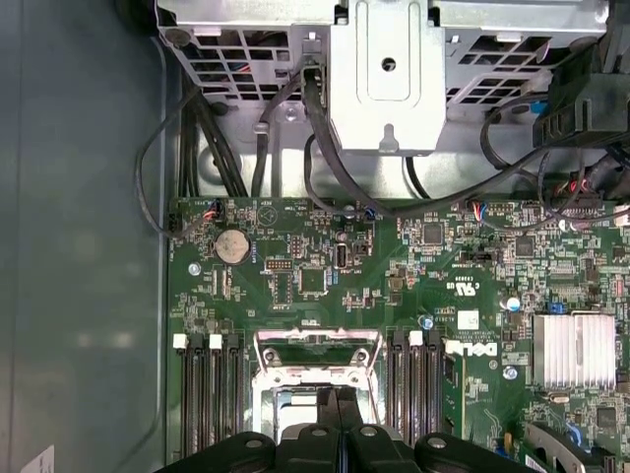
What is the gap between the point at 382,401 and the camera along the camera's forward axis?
0.783 feet

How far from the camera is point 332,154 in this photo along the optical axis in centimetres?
17.4

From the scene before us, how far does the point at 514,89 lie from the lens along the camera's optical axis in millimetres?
229

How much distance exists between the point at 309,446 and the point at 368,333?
0.150m

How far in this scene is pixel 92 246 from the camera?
16.2cm

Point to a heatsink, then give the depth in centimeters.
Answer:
(573, 349), 23.4 centimeters

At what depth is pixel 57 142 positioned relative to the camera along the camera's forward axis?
14.0cm

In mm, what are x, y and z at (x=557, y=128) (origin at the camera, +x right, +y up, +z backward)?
(116, 54, -184)

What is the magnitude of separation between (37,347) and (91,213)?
0.058m

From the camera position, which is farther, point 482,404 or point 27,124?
point 482,404

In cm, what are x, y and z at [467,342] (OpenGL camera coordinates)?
(9.6, -6.3, -24.3)

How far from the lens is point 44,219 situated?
13.3 centimetres

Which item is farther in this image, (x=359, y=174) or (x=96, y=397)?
(x=359, y=174)

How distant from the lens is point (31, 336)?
0.125 metres

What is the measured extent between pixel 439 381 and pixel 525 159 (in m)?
0.141

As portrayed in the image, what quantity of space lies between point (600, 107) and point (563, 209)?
0.250 feet

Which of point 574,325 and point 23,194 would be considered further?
point 574,325

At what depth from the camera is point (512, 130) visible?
0.261 m
